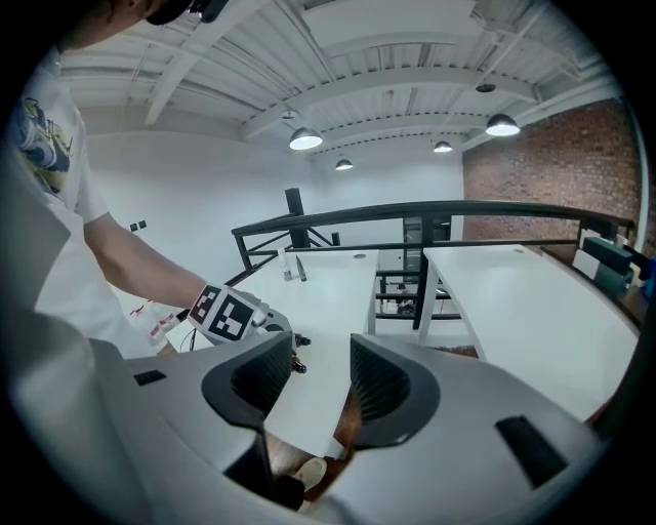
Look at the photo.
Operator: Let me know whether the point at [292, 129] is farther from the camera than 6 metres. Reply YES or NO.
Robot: NO
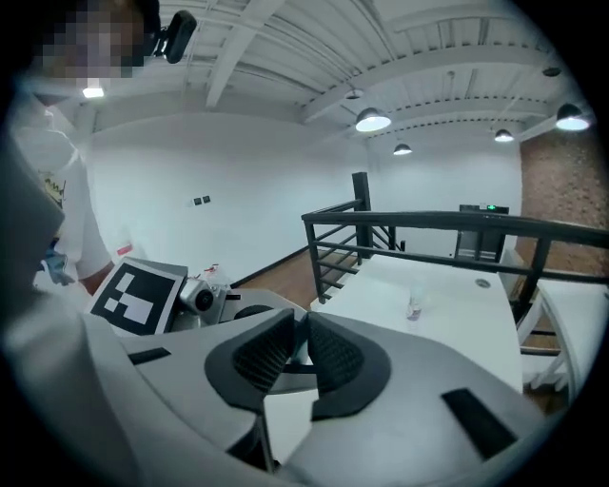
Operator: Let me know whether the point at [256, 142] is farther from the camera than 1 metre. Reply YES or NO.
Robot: YES
